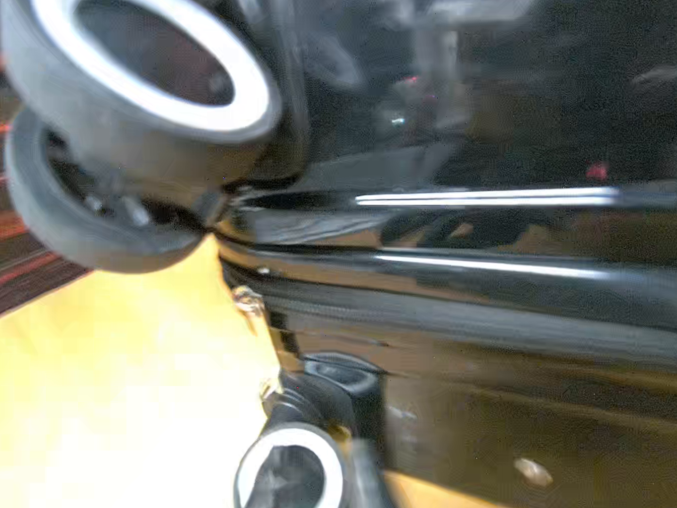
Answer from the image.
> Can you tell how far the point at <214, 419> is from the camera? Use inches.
9.4 inches.
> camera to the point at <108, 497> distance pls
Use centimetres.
19.7 centimetres.
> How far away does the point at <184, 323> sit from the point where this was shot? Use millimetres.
344 millimetres.
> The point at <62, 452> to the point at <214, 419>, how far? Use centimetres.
11.6 centimetres.
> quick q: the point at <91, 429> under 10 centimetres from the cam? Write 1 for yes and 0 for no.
0
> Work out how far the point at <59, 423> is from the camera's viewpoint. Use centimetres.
25.0 centimetres.
